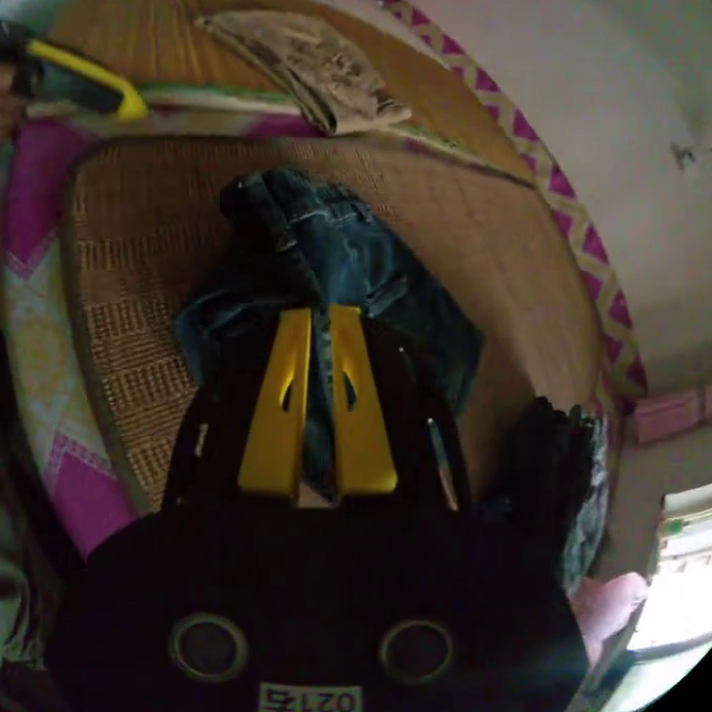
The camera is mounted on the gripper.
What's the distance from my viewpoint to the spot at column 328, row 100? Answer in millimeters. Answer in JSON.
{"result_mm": 468}
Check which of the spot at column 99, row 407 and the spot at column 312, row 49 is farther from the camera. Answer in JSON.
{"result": "spot at column 312, row 49"}
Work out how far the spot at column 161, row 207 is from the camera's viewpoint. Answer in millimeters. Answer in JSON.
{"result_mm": 288}
